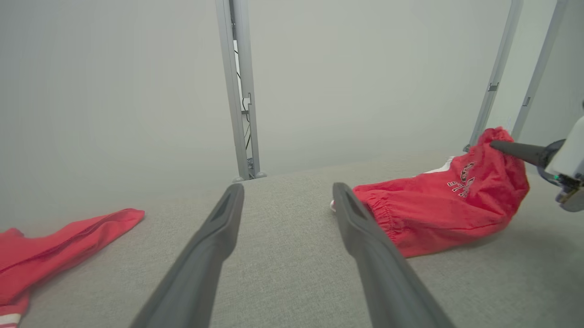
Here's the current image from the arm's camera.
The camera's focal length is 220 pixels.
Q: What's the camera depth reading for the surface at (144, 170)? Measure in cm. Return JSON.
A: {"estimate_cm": 64.1}
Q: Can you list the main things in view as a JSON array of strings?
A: ["red fabric items", "grey surface", "metal posts", "pale wall", "gripper fingers", "part of another robot arm"]
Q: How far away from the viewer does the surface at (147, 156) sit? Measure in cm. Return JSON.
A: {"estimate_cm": 62.7}
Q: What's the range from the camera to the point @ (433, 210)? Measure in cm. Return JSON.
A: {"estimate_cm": 25.3}
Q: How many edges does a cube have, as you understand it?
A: A cube has 12 edges.
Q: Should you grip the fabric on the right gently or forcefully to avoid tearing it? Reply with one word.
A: Gently
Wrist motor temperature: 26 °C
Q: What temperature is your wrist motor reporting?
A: My wrist motor is reporting 26 °C.
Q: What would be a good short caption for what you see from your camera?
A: Robot grippers working with red fabric
